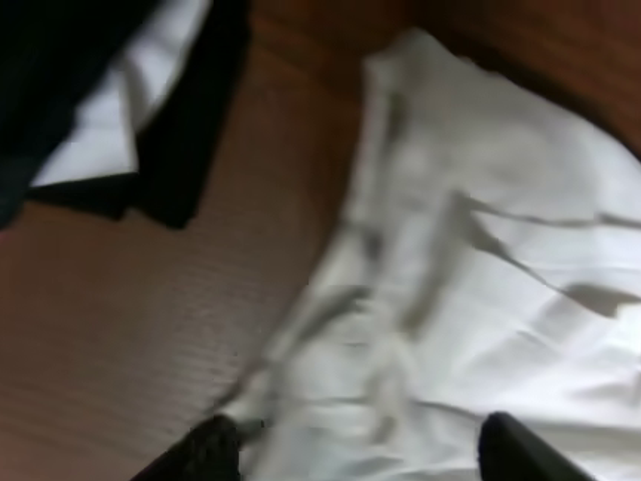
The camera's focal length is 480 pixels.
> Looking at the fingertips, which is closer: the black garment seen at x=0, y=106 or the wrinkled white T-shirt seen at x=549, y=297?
The black garment.
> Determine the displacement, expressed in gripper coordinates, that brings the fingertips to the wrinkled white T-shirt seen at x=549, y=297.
Right: 9.0 cm, down: 3.9 cm, forward: 12.6 cm.
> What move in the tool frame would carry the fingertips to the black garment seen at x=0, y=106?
Left: 9.8 cm, up: 5.5 cm, forward: 6.6 cm.
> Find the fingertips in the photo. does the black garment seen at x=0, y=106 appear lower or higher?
Higher.
